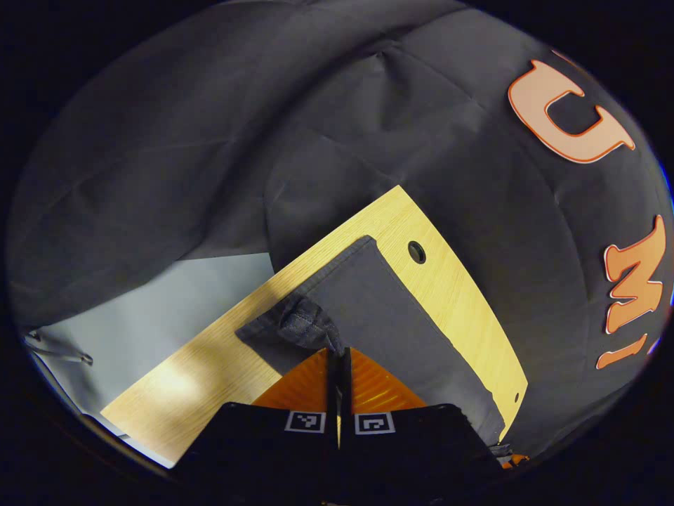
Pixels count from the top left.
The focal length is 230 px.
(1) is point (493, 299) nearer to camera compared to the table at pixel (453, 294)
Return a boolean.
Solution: False
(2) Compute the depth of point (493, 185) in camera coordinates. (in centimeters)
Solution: Roughly 42.0 cm.
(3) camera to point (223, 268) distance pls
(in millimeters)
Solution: Roughly 860 mm.
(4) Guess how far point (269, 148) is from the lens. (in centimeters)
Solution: Roughly 49.4 cm.
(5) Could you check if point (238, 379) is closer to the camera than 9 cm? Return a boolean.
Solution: False
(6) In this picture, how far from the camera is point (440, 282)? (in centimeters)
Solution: Roughly 48.0 cm.
